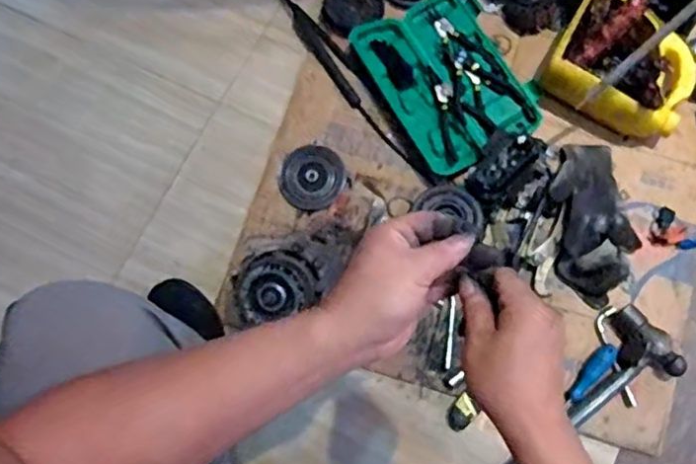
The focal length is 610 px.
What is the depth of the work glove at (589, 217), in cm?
94.5
